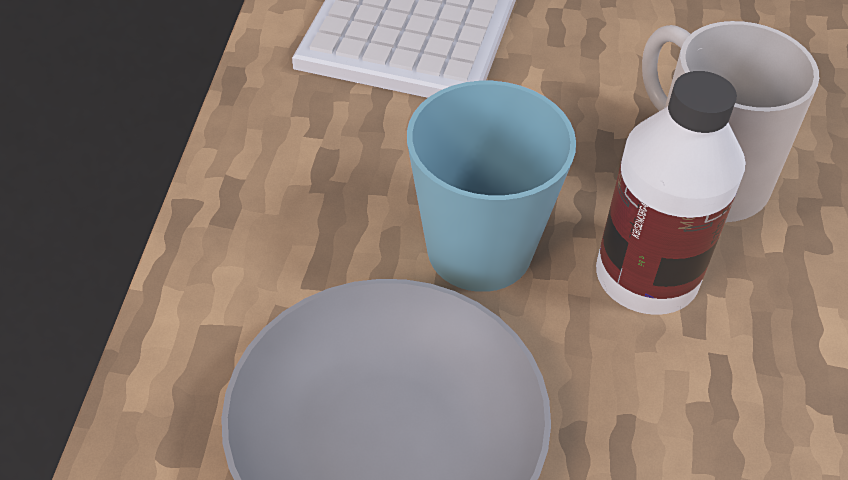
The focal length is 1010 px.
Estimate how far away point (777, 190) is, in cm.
63.6
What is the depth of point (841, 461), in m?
0.52
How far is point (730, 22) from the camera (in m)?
0.60
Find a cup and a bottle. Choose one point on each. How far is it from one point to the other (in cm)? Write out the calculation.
Cup: pixel (487, 160), depth: about 58.9 cm
Bottle: pixel (672, 198), depth: about 50.0 cm
Difference in the image plane: about 9.0 cm
Depth difference = 58.9 - 50.0 = 8.9 cm
Distance = sqrt(difference in the image plane^2 + depth difference^2) = sqrt(9.0^2 + 8.9^2) = 12.7 cm
